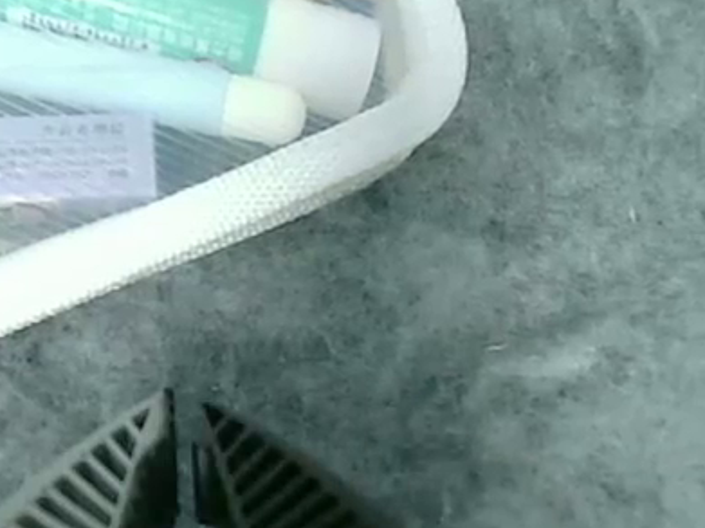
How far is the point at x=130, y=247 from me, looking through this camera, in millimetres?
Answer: That's 145mm.
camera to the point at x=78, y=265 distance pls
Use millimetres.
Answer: 143mm from the camera.
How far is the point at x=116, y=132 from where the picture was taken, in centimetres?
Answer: It's 15.7cm away.
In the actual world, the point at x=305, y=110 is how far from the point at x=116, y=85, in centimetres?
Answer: 3.8cm
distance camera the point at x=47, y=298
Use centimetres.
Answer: The camera is 14.0cm from the point at x=47, y=298.
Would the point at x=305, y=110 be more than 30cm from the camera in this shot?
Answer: No.
